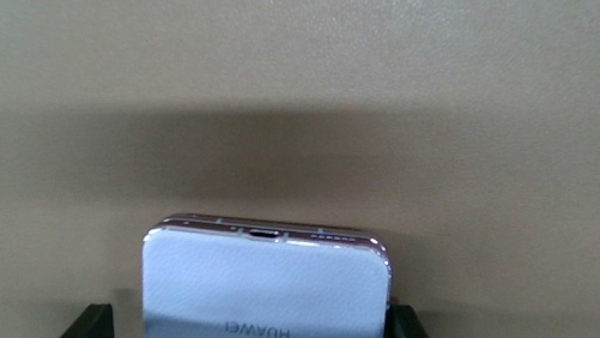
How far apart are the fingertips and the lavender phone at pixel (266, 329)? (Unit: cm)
2.7
